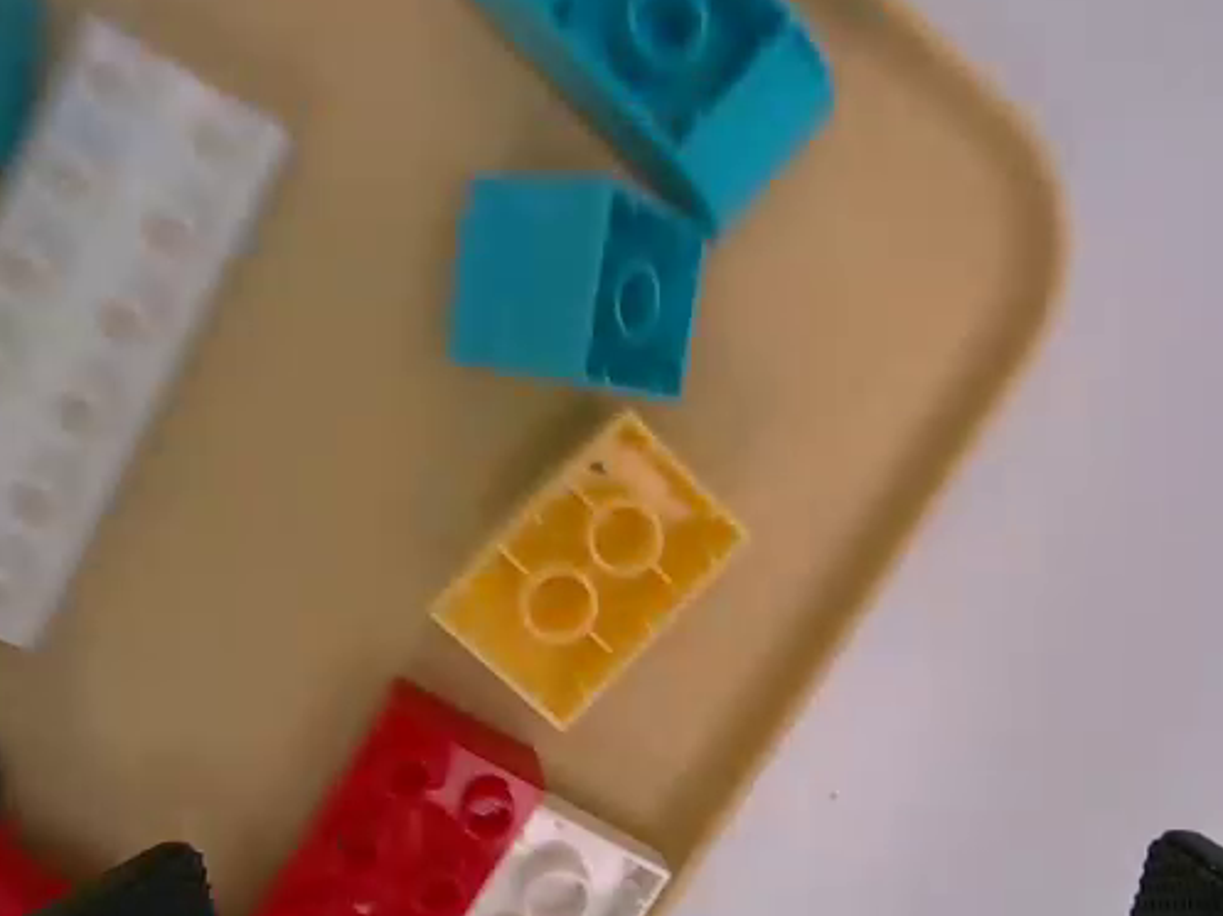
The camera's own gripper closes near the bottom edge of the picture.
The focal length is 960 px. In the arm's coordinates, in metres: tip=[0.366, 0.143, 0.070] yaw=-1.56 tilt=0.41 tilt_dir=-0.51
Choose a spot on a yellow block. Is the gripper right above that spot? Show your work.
Yellow block: pixel (621, 540)
Spot straight below the gripper: (583, 694)
Error right in the image ≈ 0.007 m
Error up in the image ≈ 0.028 m
Image right, in the arm's axes = (cos(yaw), sin(yaw)) = (cos(-1.56), sin(-1.56)) = (0.011, -1.000)
Image up, in the arm's axes = (-sin(yaw), cos(yaw)) = (1.000, 0.011)
Move = error right × image right + error up × image up = 0.007 × (0.011, -1.000) + 0.028 × (1.000, 0.011) = (0.028, -0.007) m
Goal = tip + move = (0.366, 0.143) + (0.028, -0.007) = (0.394, 0.136) m
Length of the move = √(0.028² + (-0.007)²) = 0.029 m
Lined up (within 0.02 m)? 0.029 ≥ 0.02, so no
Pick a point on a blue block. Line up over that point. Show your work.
Blue block: pixel (579, 274)
Spot straight below the gripper: (583, 694)
Error right in the image ≈ -0.001 m
Error up in the image ≈ 0.071 m
Image right, in the arm's axes = (cos(yaw), sin(yaw)) = (cos(-1.56), sin(-1.56)) = (0.011, -1.000)
Image up, in the arm's axes = (-sin(yaw), cos(yaw)) = (1.000, 0.011)
Move = error right × image right + error up × image up = -0.001 × (0.011, -1.000) + 0.071 × (1.000, 0.011) = (0.071, 0.002) m
Goal = tip + move = (0.366, 0.143) + (0.071, 0.002) = (0.437, 0.145) m
Length of the move = √(0.071² + 0.002²) = 0.071 m
Lined up already (within 0.02 m)? 0.071 ≥ 0.02, so no
